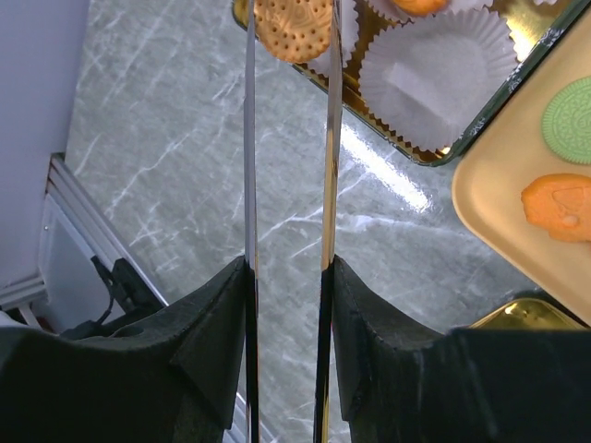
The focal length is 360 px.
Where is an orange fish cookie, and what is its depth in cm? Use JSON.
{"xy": [557, 200], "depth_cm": 19.0}
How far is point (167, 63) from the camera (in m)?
0.355
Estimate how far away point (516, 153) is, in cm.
20.8
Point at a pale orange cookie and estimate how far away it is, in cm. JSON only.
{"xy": [292, 27], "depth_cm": 16.5}
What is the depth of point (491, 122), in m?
0.202
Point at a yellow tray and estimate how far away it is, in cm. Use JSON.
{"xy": [528, 20], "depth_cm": 17.2}
